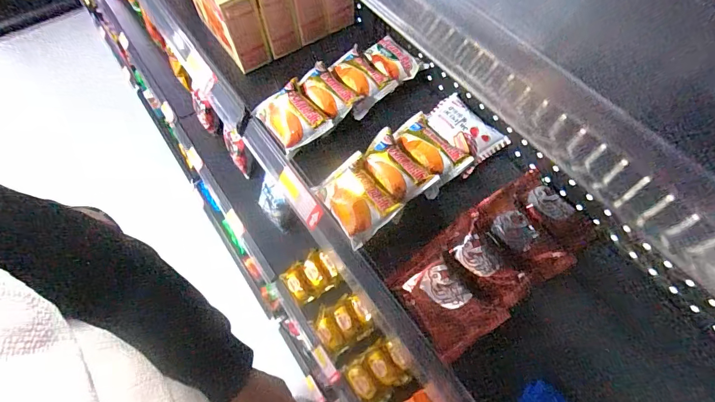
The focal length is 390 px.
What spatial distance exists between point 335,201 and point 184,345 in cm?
22.4

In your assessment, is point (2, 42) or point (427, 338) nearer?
point (427, 338)

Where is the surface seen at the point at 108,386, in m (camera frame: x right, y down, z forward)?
(-0.177, 0.132, 0.275)

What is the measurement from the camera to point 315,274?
98.8 cm

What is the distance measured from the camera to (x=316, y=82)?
1.735 feet

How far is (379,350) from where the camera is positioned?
90.3 centimetres

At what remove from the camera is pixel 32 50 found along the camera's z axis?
1.921 meters

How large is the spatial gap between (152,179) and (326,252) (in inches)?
62.54

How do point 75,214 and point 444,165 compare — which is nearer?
point 75,214

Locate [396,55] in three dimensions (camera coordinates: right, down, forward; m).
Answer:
(0.056, -0.209, 0.554)

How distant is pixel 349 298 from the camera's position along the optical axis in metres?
0.963

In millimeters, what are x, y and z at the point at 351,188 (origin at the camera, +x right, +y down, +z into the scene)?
(-7, -15, 451)

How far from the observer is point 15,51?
1923 millimetres

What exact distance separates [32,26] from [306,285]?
2.094m

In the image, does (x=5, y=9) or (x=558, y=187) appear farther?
(x=5, y=9)

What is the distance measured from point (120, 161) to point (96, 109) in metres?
0.285

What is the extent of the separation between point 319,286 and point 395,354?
24.5 cm

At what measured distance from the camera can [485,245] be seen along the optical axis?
0.412 m

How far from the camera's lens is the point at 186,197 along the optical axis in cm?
223.6

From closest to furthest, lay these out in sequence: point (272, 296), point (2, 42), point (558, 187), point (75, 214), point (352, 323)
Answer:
point (75, 214), point (558, 187), point (352, 323), point (272, 296), point (2, 42)

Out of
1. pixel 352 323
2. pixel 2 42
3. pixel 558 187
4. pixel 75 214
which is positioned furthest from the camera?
pixel 2 42

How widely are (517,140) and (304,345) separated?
3.060 ft

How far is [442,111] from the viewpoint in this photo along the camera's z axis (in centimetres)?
51.5
